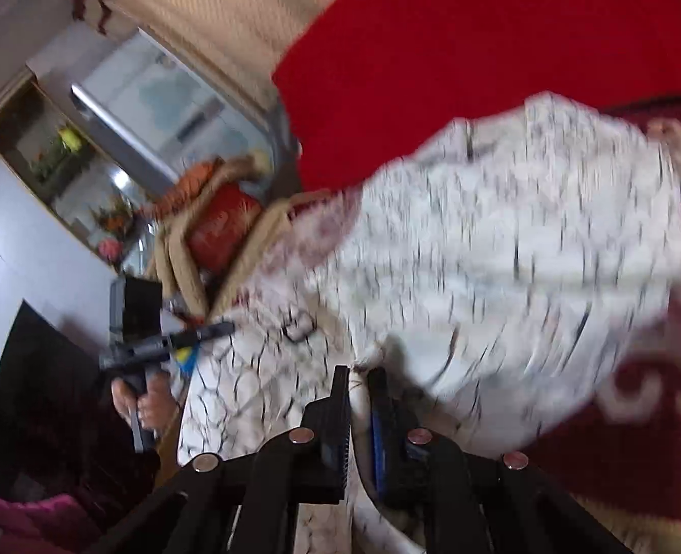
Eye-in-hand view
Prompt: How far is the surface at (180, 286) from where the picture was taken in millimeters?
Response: 958

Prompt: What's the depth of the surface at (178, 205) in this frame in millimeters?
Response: 993

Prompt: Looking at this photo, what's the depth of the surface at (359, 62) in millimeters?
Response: 661

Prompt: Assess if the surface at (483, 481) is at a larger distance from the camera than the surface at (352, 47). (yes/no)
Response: No.

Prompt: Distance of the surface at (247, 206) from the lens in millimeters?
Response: 1097

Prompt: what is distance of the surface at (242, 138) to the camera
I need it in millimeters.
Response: 1431

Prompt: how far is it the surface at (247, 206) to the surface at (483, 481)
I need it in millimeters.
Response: 1147

